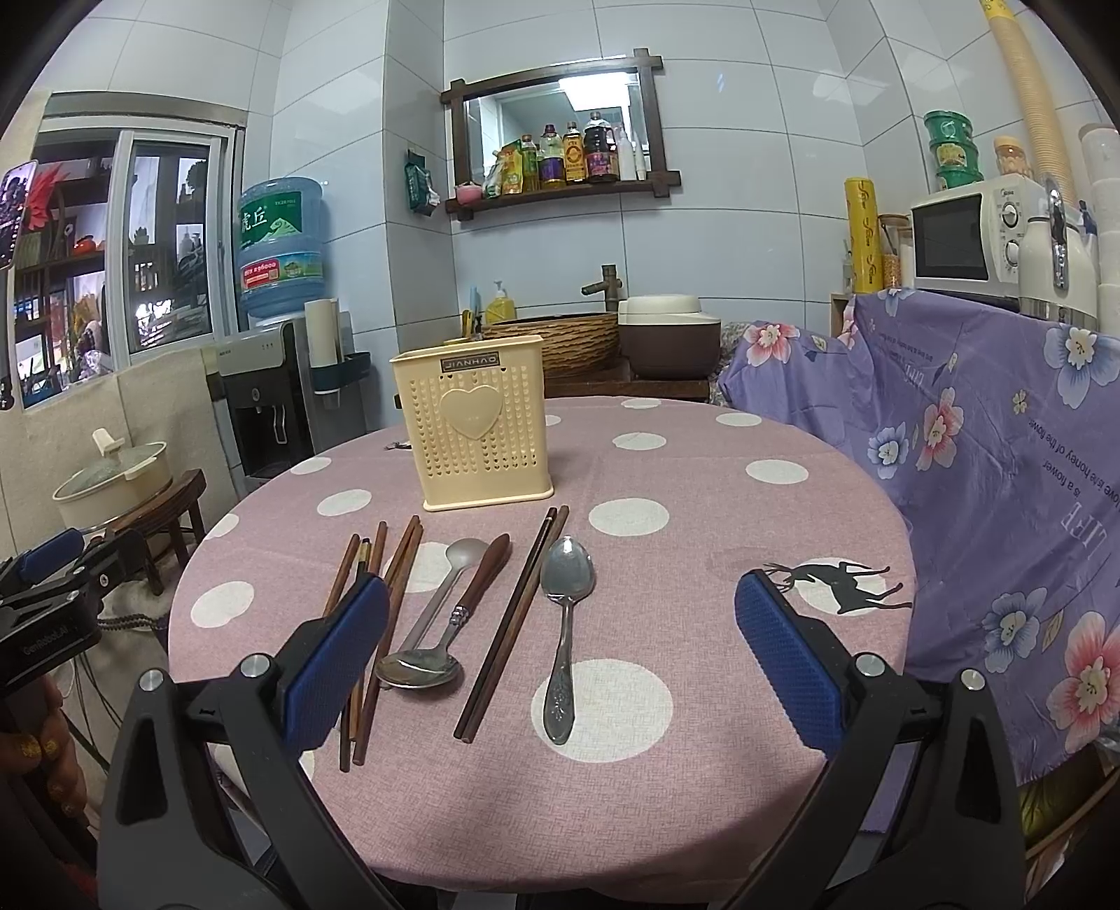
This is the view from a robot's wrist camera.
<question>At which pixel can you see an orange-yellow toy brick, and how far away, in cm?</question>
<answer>No orange-yellow toy brick in view.</answer>
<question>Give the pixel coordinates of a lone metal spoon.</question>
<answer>column 564, row 631</answer>
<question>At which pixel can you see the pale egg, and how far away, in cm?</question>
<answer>No pale egg in this image.</answer>
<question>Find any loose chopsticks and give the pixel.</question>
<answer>column 399, row 580</answer>
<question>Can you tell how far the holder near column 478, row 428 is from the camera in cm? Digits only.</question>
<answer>39.4</answer>
